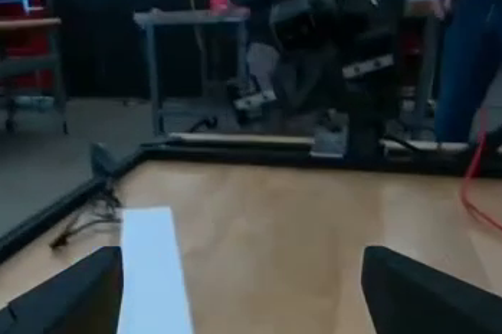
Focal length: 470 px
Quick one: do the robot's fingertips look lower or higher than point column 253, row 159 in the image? The robot's fingertips are lower in the image.
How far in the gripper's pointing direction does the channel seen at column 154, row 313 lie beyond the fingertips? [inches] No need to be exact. Roughly 6 in.
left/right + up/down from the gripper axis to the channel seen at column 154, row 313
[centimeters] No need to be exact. Move 5 cm to the left and 13 cm down.
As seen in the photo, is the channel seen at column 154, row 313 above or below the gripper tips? In the photo, the channel seen at column 154, row 313 is below the gripper tips.
